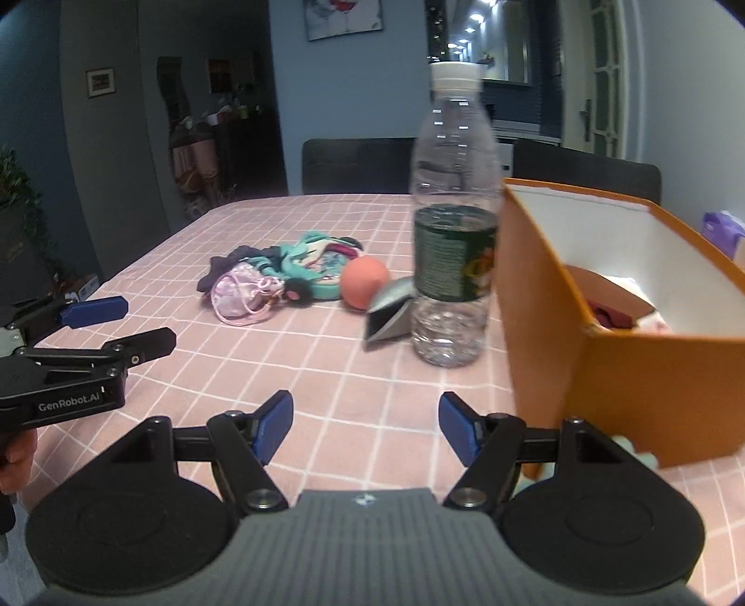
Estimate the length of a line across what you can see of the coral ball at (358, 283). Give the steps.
True size ≈ 5.3 cm
Endpoints: (344, 303), (377, 259)
Apparent size = √((377 - 344)² + (303 - 259)²) = 55 px
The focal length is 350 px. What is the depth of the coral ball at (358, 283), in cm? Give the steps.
Depth = focal length × true size / apparent size = 350 × 5.3 / 55 = 33.7 cm
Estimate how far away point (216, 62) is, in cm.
256.1
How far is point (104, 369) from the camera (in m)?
0.135
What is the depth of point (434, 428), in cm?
22.1
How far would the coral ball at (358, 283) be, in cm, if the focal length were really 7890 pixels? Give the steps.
Depth = focal length × true size / apparent size = 7890 × 5.3 / 55 = 760.3 cm
